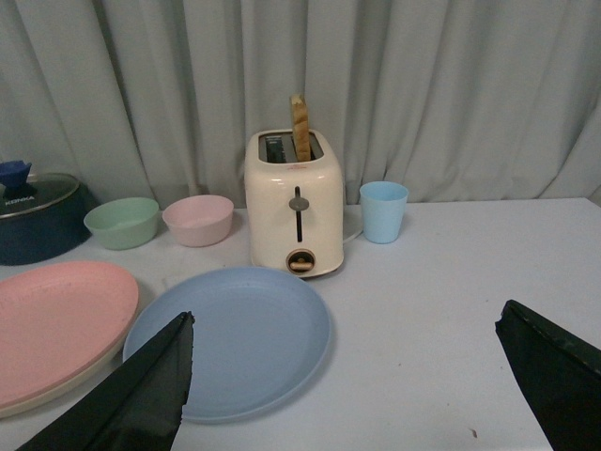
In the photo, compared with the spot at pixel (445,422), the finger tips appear higher.
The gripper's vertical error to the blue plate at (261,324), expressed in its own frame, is 25.9 centimetres down.
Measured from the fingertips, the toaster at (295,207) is 35.7 centimetres away.
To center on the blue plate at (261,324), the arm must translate left.
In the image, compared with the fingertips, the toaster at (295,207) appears higher.
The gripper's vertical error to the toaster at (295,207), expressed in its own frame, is 13.4 centimetres down.
